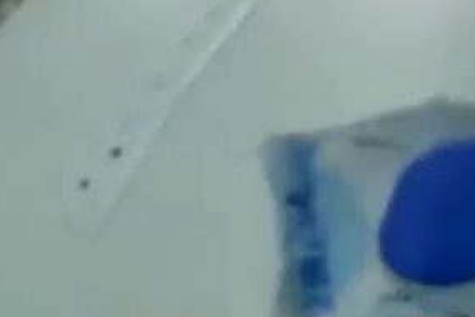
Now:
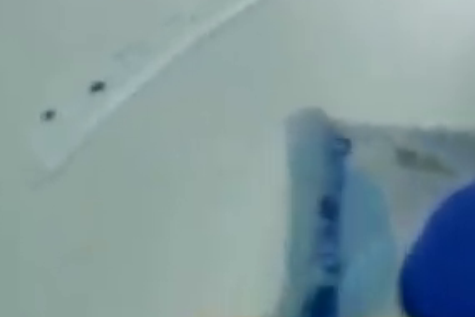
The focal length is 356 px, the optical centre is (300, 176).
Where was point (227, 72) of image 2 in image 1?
[214, 113]
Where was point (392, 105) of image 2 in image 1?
[355, 102]
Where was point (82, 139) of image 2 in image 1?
[115, 198]
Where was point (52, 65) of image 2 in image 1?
[73, 144]
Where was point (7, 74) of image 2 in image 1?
[37, 160]
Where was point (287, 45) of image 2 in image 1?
[258, 75]
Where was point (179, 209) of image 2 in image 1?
[202, 233]
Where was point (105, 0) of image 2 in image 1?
[100, 75]
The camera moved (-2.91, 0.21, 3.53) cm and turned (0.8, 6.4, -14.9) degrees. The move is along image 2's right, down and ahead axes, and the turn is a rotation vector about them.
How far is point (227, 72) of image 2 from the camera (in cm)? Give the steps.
In image 1: (214, 113)
Lens distortion: too large to triangulate
Depth by eye ≈ 18.7 cm
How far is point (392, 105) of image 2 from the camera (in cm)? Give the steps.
In image 1: (355, 102)
Lens distortion: small
Corrected for the turn = (355, 102) rotated by (-0.8, -6.4, 14.9) degrees = (331, 119)
Disparity in x = 331 - 392 = -61 px
Pixels from centre = 331 - 300 = 31 px
Depth = (focal length · move right - pixels from centre · move ahead) / disparity = (356 · (-2.91) - 31 · 3.53) / (-61) = (-1035.96 - 109.43) / (-61) = -1145.39 / (-61) = 18.8 cm
